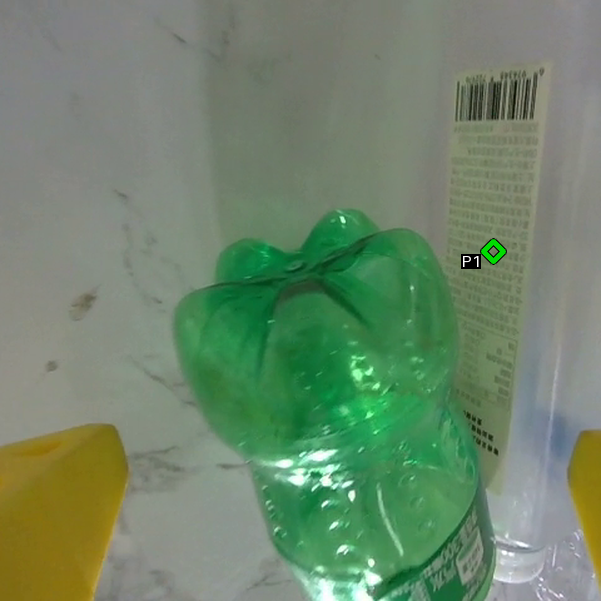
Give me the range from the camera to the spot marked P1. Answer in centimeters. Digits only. 13.8
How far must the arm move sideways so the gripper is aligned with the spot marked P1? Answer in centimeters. right 4.1
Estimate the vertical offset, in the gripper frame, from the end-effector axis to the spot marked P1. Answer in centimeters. up 1.6
